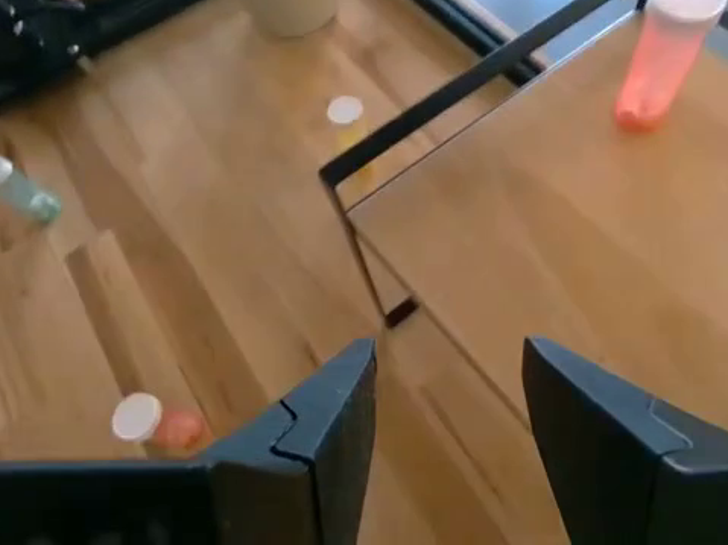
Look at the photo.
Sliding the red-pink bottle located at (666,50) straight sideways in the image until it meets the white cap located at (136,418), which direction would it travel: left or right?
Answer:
left
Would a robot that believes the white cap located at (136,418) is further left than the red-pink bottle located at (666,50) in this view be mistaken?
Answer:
no
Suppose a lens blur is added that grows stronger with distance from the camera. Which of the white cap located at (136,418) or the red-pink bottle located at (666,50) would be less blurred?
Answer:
the red-pink bottle
